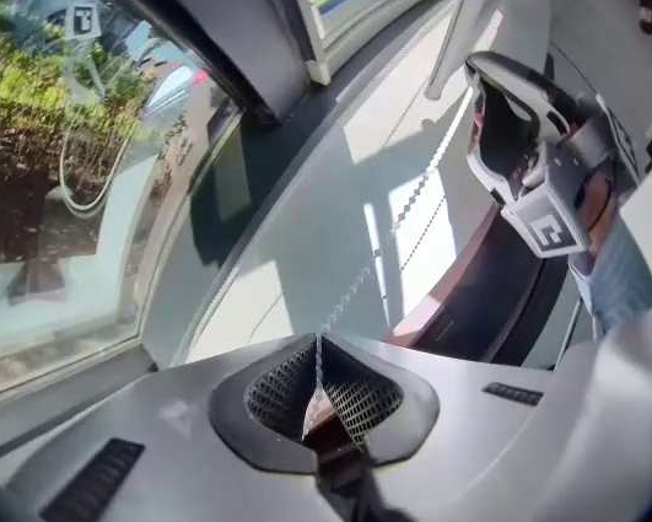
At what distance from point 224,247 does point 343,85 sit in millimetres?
277

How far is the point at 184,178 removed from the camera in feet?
0.784

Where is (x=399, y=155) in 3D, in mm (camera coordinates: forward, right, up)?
(217, 100, 138)

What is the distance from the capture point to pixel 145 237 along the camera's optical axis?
274 millimetres

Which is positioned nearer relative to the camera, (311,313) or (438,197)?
(438,197)

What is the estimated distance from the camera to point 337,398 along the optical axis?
9.4 cm

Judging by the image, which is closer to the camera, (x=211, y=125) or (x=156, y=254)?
(x=211, y=125)

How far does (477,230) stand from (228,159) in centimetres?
37.0

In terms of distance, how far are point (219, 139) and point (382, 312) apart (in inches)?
13.74

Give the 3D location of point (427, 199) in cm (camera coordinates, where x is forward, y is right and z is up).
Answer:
(22.1, 13.5, 7.9)

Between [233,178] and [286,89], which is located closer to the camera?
[286,89]

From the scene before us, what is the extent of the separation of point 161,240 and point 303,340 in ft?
1.125

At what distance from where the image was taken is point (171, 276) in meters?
0.276

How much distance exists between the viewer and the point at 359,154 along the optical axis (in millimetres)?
224

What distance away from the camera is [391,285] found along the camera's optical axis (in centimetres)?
24.6

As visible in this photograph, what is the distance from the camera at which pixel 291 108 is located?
18.9cm

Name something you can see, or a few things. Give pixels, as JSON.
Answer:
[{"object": "pale window sill", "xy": [322, 214]}, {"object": "chain", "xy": [391, 232]}]

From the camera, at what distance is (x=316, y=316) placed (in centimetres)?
26.8
